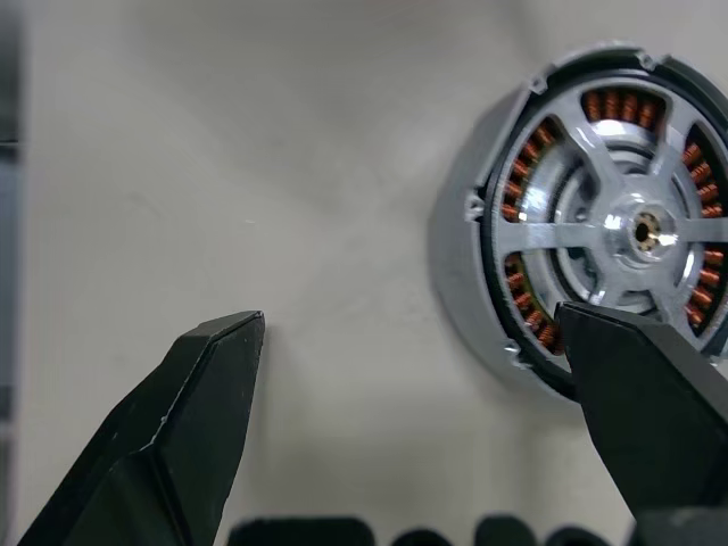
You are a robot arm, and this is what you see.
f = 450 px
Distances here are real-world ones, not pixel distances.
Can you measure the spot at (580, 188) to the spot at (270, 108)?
Roughly 8.4 centimetres.
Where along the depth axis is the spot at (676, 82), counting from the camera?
Roughly 11.8 centimetres.
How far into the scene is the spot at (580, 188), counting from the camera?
Roughly 11.7 centimetres.
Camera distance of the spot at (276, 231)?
Roughly 11.6 centimetres.
